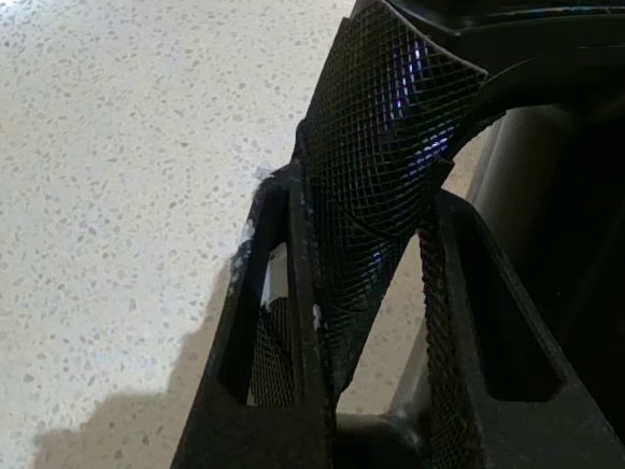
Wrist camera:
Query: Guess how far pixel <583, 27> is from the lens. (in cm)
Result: That's 9.8 centimetres.
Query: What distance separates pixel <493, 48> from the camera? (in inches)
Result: That's 3.8 inches.
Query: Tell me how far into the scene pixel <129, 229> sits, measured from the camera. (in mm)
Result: 329 millimetres, roughly.
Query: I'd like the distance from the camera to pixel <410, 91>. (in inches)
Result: Approximately 3.9 inches.
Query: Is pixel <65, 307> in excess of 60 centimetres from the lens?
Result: no
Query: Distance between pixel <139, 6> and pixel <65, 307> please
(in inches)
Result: My estimate is 7.2 inches.
